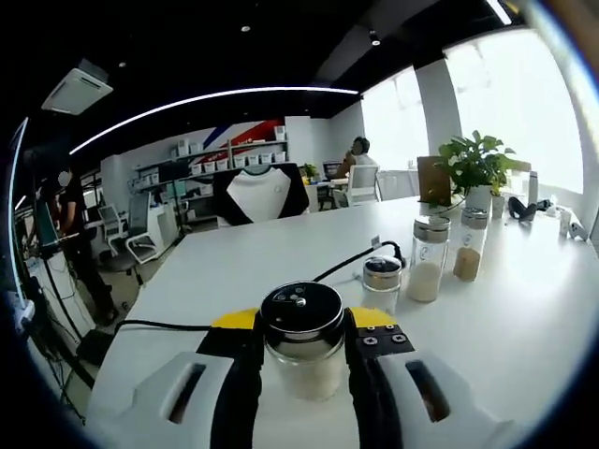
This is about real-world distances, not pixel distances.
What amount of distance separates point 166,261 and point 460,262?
2.330 feet

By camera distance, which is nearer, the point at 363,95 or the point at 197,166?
the point at 363,95

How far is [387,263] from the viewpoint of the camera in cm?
19.9

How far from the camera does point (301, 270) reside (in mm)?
384

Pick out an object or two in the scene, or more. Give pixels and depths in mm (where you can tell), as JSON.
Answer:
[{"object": "white worktop", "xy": [524, 318]}, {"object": "seasoning bottle", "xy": [301, 339], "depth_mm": 80}]

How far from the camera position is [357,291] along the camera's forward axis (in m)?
0.295

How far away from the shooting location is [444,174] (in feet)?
2.422

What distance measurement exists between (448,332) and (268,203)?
2.853 ft

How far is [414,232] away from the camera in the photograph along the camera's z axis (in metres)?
0.232

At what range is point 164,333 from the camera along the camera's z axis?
0.199m

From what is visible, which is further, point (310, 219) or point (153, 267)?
point (153, 267)

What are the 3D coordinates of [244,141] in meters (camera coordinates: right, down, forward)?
(-1.531, -2.015, 4.466)

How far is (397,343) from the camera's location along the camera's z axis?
6.5 cm

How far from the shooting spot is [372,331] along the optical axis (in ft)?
0.255

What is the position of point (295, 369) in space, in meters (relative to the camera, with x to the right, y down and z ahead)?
(-0.006, 0.084, 0.088)

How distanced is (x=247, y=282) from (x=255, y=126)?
4996 millimetres

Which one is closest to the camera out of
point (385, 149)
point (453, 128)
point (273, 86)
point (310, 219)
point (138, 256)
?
point (310, 219)

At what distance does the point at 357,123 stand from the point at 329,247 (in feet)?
14.090
